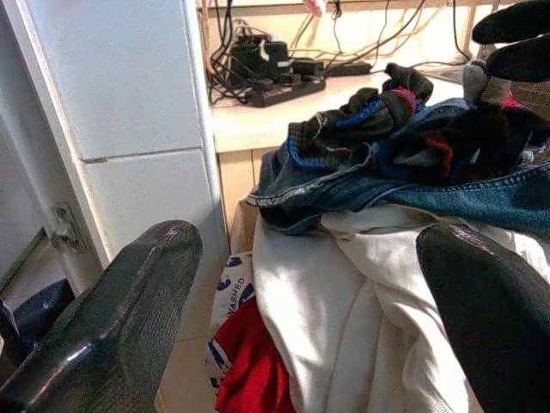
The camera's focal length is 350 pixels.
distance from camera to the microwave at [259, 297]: Not in this picture.
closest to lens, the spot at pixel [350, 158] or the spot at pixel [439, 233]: The spot at pixel [439, 233].
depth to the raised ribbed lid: No raised ribbed lid visible.
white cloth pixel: [344, 327]
